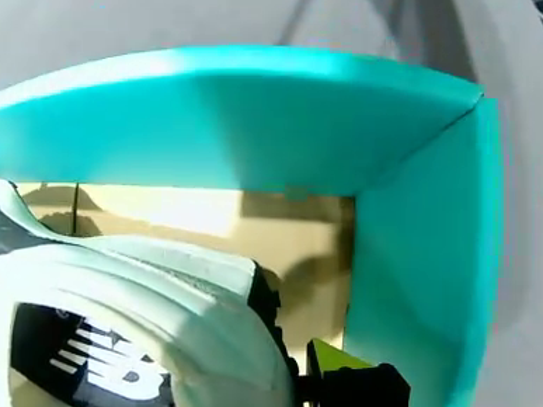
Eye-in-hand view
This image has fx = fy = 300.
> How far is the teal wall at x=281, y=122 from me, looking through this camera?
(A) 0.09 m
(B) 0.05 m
A
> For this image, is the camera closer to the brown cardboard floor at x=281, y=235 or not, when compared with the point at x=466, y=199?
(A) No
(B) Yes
A
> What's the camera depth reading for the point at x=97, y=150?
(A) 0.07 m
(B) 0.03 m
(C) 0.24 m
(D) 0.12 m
D
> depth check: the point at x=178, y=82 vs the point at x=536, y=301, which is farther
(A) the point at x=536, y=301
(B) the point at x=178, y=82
A
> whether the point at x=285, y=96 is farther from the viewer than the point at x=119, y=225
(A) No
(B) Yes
A
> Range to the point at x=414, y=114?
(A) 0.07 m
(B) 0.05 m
A
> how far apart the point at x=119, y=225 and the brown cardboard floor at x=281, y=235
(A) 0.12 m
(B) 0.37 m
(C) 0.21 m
A
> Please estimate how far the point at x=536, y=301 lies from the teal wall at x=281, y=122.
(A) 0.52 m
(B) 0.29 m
B
